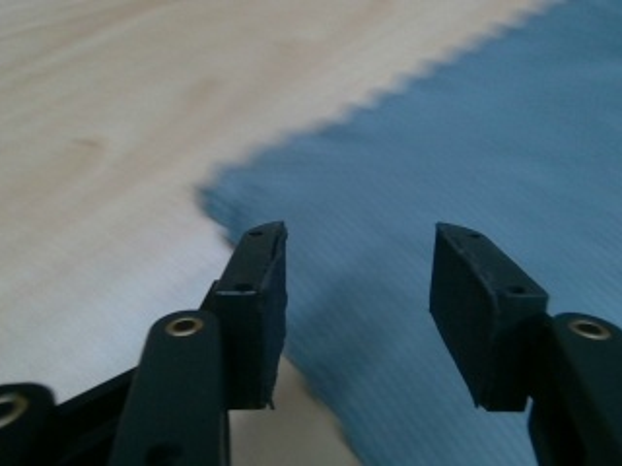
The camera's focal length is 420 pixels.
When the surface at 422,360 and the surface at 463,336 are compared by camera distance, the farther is the surface at 422,360.
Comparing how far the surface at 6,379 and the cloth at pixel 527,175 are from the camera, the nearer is the surface at 6,379.
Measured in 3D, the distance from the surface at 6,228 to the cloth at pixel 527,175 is 18 centimetres.
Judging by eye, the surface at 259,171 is 15 centimetres from the camera.
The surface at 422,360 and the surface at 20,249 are 13 centimetres apart.
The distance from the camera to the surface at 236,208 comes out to 14 centimetres.
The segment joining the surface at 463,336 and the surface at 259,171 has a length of 9 centimetres.
